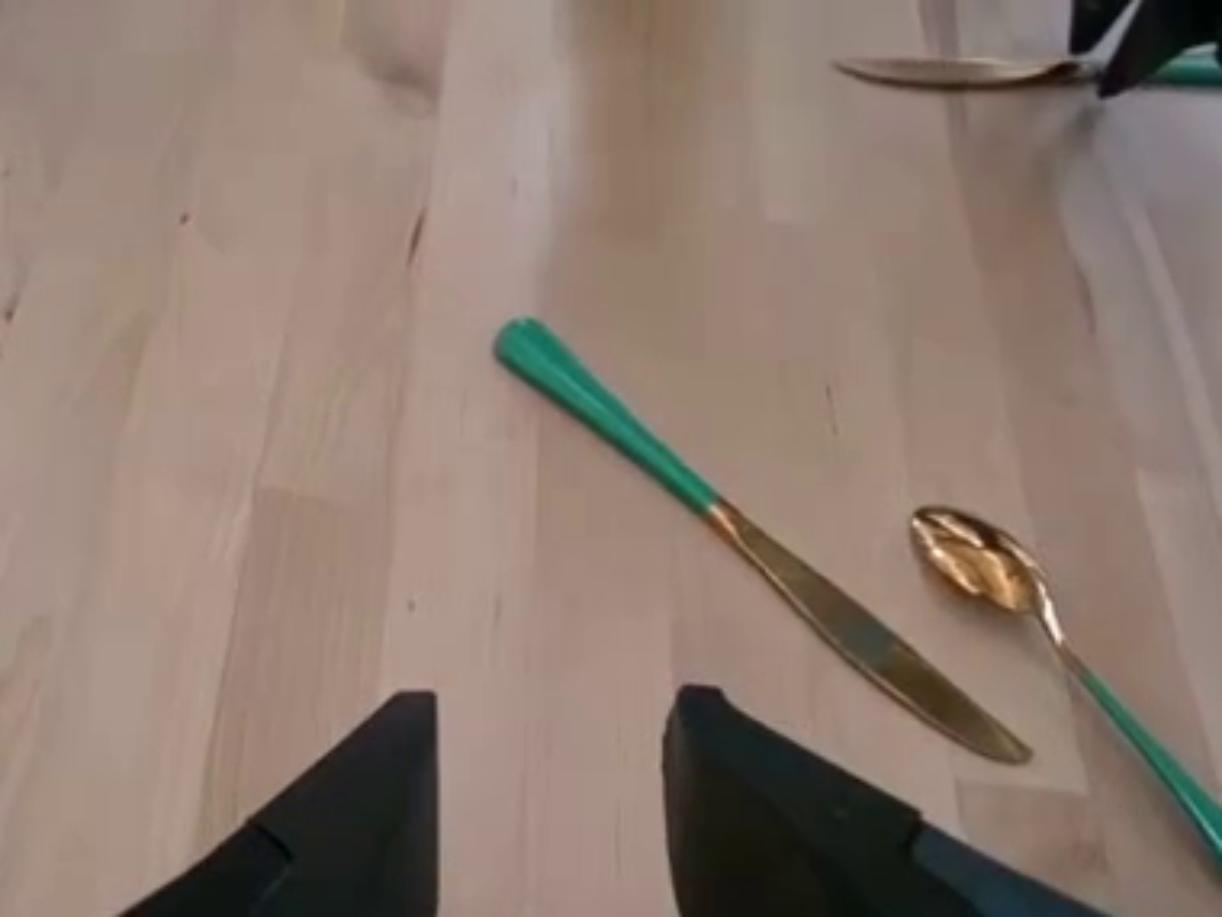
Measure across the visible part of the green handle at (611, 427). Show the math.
Real size ≈ 9.7 cm
Edges: (505, 326), (696, 509)
Size in the image = √((696 - 505)² + (509 - 326)²) = 265 px
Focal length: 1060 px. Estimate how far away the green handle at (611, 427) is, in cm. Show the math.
Distance = focal length · real size / size in the image = 1060 · 9.7 / 265 = 38.8 cm
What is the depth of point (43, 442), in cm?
34.5
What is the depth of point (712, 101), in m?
0.473
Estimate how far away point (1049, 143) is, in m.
0.493
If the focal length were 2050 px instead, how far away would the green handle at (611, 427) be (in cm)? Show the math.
Distance = focal length · real size / size in the image = 2050 · 9.7 / 265 = 75.0 cm
